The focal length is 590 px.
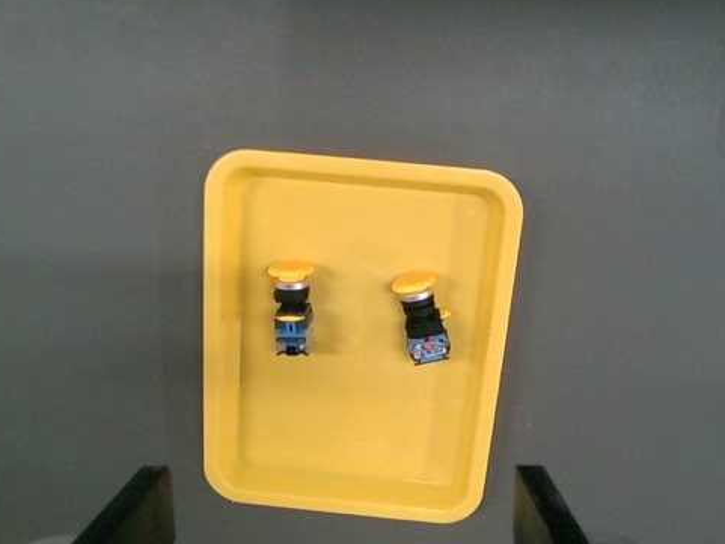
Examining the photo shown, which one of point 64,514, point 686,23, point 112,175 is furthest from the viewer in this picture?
point 64,514

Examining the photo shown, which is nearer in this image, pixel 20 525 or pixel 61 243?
pixel 61 243

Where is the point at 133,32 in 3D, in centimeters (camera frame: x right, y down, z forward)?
(-19.3, -20.2, 49.4)

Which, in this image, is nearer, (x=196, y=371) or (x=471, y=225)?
(x=471, y=225)

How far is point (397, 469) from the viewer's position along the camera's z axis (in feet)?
1.878

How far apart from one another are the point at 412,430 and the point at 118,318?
30.1 cm

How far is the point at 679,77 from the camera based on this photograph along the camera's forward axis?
0.471m

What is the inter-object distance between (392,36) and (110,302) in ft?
1.155

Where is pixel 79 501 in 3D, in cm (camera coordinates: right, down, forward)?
(-29.8, 24.1, 61.0)

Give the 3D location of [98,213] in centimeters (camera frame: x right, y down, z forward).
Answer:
(-24.1, -5.4, 53.4)

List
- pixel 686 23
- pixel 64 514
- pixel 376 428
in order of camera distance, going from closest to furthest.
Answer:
pixel 686 23
pixel 376 428
pixel 64 514

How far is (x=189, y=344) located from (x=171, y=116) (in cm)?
21.0

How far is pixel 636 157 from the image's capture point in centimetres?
48.8

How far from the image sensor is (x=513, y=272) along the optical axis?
0.489m

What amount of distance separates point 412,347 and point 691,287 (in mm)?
253

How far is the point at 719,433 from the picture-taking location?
1.771 feet

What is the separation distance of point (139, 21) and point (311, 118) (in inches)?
6.47

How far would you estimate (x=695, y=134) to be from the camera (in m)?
0.480

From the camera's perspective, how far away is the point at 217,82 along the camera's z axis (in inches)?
19.64

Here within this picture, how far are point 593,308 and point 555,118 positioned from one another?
171mm

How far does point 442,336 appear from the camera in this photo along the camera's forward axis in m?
0.505

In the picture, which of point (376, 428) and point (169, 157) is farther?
point (376, 428)

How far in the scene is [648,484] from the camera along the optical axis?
55.8 centimetres
